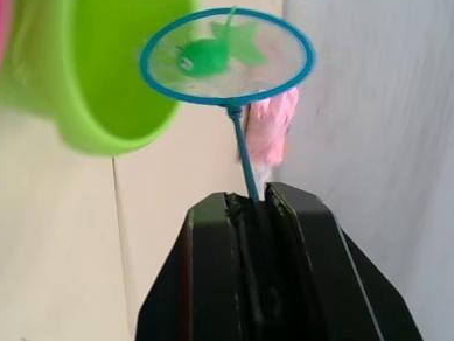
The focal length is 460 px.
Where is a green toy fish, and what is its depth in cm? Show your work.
Location: (205, 56)
Edges: (178, 52), (255, 34)
Span in pixels = sqrt((255 - 178)^2 + (52 - 34)^2) = 79 px
Real span: about 3.5 cm
Distance = focal length * real span / span in pixels = 460 * 3.5 / 79 = 20.4 cm
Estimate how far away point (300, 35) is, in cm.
20.4
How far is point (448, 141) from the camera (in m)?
0.65
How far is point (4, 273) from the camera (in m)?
0.28
